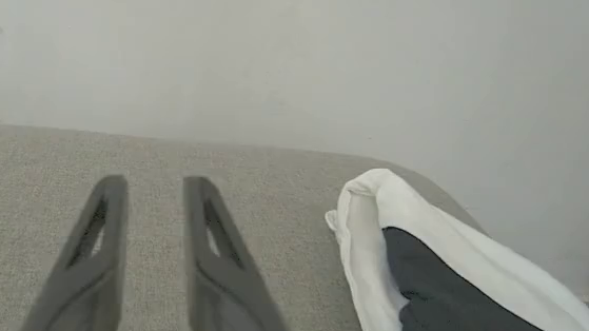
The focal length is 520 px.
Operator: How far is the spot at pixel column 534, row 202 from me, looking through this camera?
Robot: Approximately 0.773m.
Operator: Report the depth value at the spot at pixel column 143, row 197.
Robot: About 0.355m from the camera.
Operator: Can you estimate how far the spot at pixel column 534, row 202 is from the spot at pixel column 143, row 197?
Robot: Around 0.583m.
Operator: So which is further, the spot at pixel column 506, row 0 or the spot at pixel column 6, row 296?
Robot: the spot at pixel column 506, row 0
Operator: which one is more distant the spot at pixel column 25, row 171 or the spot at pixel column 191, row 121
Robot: The spot at pixel column 191, row 121 is further.
